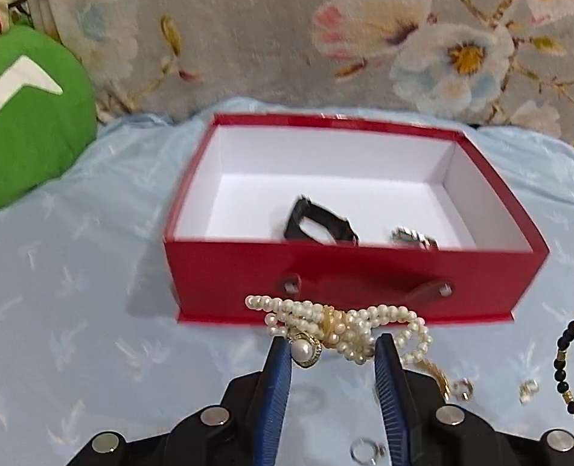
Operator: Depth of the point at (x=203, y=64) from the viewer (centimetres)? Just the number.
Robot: 54.3
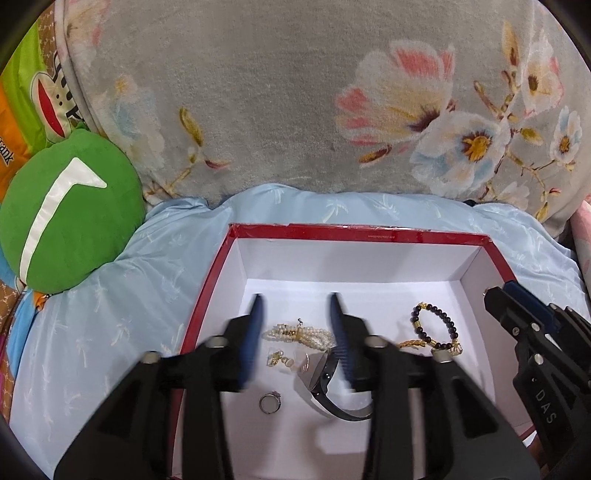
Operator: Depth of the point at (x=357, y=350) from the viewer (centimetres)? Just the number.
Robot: 7.6
